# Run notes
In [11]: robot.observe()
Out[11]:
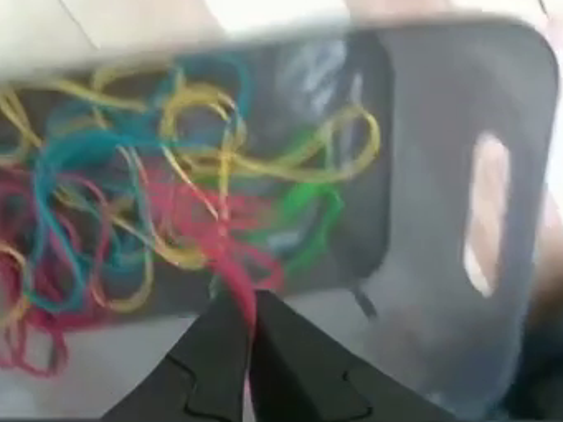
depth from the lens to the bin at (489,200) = 26.8cm
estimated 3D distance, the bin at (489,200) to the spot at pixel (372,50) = 9.5cm
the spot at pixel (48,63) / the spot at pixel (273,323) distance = 15.6cm
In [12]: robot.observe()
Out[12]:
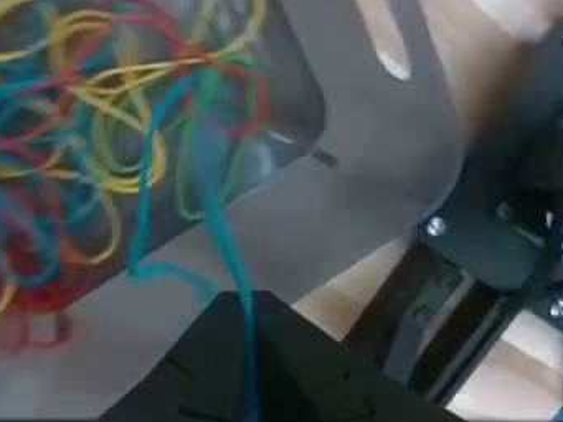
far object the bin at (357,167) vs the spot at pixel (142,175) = the bin at (357,167)
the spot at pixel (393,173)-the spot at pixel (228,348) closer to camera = the spot at pixel (228,348)
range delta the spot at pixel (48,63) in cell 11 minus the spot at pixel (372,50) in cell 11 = -3.0cm
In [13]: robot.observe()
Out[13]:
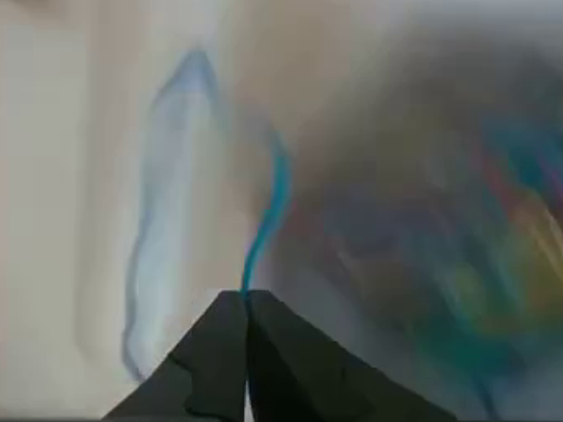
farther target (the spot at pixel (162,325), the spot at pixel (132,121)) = the spot at pixel (162,325)
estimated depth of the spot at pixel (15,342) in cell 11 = 23.2cm
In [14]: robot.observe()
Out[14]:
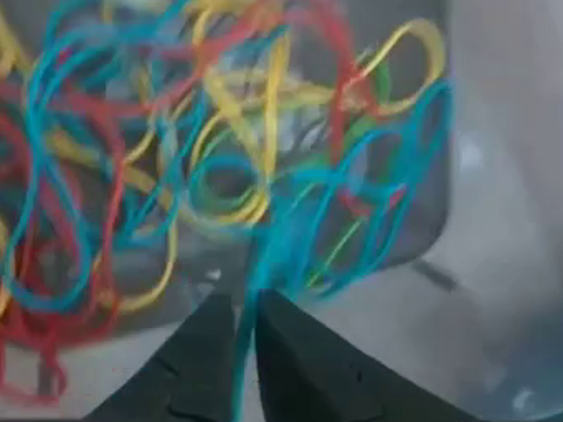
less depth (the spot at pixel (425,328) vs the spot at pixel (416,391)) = the spot at pixel (416,391)
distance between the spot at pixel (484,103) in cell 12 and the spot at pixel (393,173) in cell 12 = 6.0cm
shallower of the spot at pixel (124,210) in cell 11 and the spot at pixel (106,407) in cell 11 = the spot at pixel (124,210) in cell 11
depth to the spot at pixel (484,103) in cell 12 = 29.7cm
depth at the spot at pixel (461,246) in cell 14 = 23.3cm
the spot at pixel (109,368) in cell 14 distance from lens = 18.4cm
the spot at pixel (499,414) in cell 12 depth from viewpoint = 38.5cm
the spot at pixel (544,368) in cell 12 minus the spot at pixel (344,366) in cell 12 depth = 31.1cm
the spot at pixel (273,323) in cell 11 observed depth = 8.9cm
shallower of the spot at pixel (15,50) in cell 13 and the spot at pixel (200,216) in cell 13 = the spot at pixel (15,50) in cell 13
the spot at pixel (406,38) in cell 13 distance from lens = 19.3cm
